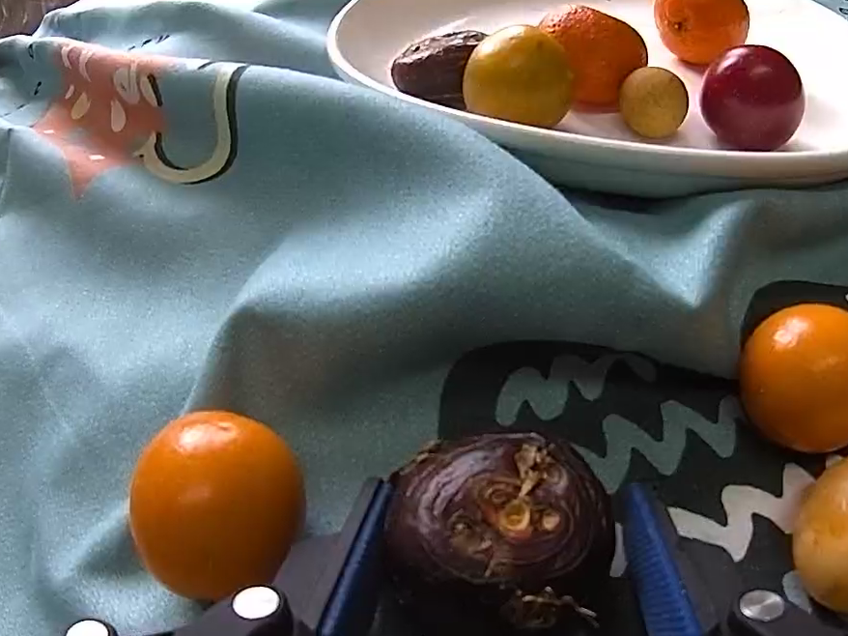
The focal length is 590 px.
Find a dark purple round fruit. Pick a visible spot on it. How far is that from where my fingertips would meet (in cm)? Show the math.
Where the fingertips would meet: pixel (505, 494), depth ≈ 13.1 cm
Dark purple round fruit: pixel (498, 531), depth ≈ 9.8 cm
Forward = object depth − fingertip depth = 9.8 − 13.1 = -3.3 cm
Right of the fingertips ≈ -0.1 cm
Down from the fingertips ≈ -0.2 cm
Straight-line distance = √(forward² + right² + down²) = √((-3.3)² + (-0.1)² + (-0.2)²) = 3.3 cm
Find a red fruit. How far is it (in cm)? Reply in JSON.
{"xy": [750, 90], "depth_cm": 17.8}
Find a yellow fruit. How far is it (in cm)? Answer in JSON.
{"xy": [520, 77], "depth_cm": 17.8}
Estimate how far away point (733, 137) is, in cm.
18.9
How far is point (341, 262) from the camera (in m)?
0.137
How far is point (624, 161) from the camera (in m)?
0.147
